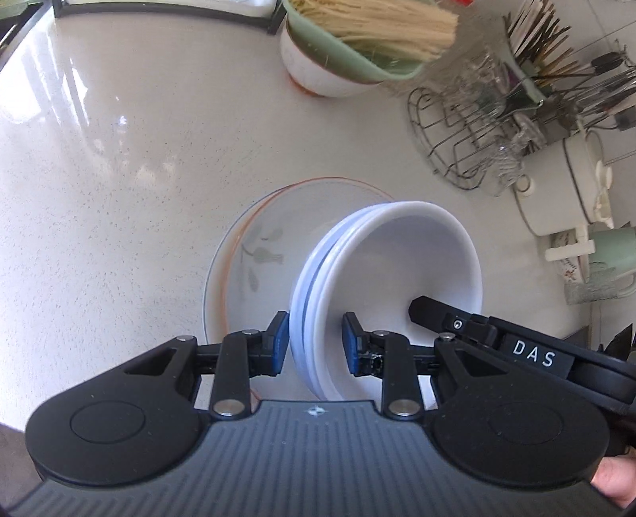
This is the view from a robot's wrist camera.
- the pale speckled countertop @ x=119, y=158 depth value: 19 cm
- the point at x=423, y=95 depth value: 38 cm
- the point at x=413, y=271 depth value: 18 cm
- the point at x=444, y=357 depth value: 8 cm
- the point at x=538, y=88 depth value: 36 cm
